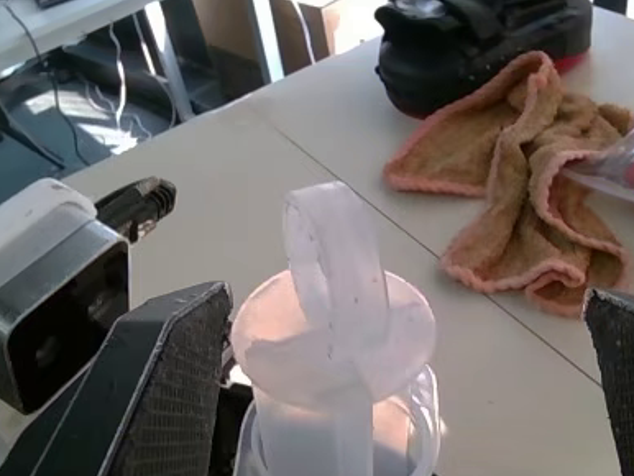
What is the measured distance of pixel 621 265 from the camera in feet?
1.388

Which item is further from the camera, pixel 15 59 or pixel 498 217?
pixel 15 59

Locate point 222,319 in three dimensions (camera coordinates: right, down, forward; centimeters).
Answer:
(-1.5, 1.3, 10.3)

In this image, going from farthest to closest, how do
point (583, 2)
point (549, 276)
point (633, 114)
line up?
point (583, 2) > point (633, 114) > point (549, 276)

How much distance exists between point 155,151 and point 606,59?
46.5 centimetres

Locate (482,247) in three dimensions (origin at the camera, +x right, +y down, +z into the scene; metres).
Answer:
(0.118, 0.007, 0.460)

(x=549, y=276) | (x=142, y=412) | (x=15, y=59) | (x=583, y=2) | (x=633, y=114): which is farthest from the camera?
(x=15, y=59)

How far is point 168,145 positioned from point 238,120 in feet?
0.254

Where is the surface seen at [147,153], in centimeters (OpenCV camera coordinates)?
(-17.3, -8.6, 68.1)

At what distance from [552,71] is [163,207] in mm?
450

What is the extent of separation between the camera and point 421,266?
475 mm

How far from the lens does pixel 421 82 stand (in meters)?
0.605

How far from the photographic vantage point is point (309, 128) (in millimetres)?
660

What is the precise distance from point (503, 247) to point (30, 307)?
1.192ft

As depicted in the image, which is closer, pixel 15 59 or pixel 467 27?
pixel 467 27

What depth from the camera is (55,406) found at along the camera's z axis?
0.066 meters

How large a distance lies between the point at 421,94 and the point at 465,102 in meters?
0.045

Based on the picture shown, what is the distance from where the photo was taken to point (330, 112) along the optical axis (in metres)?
0.676

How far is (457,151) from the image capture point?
56.7 cm

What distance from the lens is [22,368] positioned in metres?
0.159

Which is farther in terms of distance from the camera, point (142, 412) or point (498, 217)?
point (498, 217)

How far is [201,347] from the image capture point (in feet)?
0.290

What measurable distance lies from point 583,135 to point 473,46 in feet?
0.448
